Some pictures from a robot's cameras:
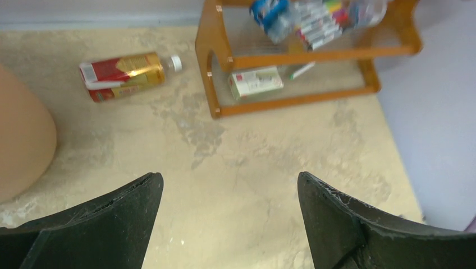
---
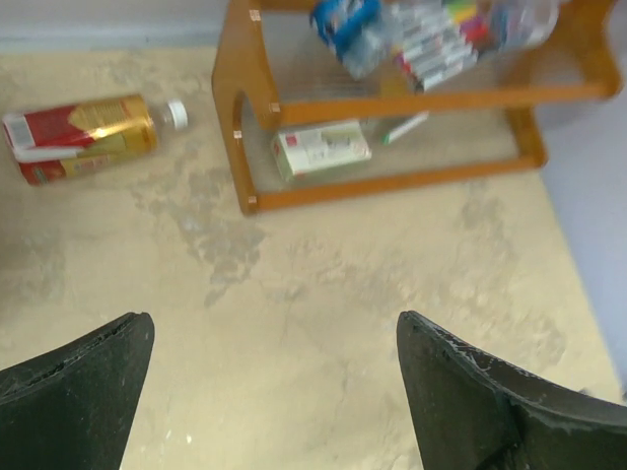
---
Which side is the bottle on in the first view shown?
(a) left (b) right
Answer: a
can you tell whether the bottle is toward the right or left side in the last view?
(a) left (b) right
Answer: a
